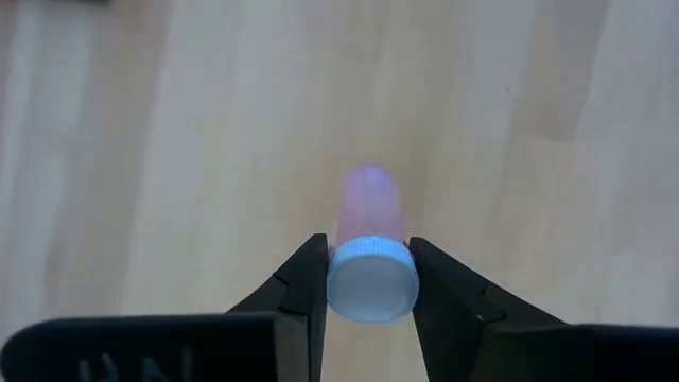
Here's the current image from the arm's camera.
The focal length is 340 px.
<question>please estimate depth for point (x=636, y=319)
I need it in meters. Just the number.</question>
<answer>0.242</answer>
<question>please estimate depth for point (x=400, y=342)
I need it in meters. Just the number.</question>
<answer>0.240</answer>
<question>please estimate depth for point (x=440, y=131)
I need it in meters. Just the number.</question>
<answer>0.229</answer>
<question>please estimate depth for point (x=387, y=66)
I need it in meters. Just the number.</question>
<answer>0.225</answer>
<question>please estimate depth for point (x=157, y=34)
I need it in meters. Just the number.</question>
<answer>0.220</answer>
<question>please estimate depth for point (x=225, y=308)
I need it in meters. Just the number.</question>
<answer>0.235</answer>
